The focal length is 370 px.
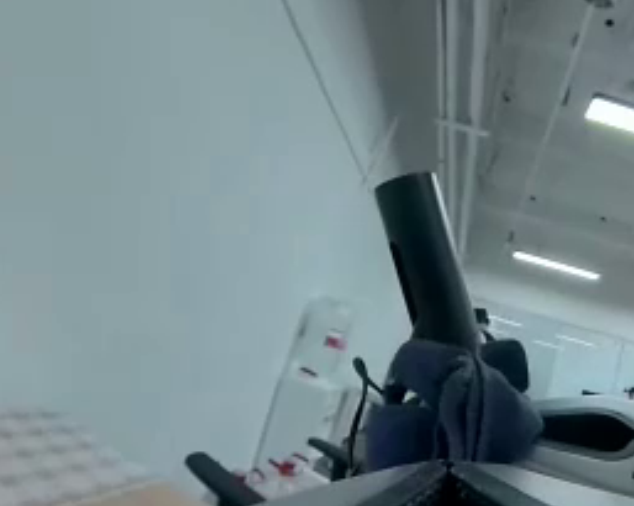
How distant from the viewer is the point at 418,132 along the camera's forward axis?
337.3 centimetres

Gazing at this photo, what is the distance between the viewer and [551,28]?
85.59 inches

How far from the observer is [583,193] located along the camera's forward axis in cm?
382.5

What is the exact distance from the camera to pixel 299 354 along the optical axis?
6.974ft

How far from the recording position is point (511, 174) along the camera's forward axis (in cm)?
421.2

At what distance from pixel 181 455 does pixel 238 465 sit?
1.701 feet

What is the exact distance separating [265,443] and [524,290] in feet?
14.495

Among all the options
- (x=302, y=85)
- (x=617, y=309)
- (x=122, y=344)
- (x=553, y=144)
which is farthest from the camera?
(x=617, y=309)

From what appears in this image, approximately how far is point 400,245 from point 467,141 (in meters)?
2.673

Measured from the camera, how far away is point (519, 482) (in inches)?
3.21

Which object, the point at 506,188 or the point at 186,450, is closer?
the point at 186,450

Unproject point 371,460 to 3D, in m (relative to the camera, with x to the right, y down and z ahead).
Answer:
(0.024, 0.111, 0.184)

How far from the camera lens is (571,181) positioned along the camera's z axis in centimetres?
375.6

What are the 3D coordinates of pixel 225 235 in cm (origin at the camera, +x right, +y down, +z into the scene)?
(-33.0, -6.3, 140.6)

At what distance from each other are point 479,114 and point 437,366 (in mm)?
2451

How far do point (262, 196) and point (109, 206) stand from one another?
2.244ft

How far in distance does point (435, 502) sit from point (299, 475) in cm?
175.6

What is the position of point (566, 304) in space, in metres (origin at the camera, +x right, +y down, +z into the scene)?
(3.581, 0.750, 4.565)

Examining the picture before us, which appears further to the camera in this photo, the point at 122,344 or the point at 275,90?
the point at 275,90

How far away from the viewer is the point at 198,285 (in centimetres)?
133.5

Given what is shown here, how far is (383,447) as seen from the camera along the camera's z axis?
0.179 m

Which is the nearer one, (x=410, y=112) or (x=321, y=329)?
(x=321, y=329)

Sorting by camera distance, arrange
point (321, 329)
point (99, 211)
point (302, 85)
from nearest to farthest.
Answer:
point (99, 211) < point (302, 85) < point (321, 329)
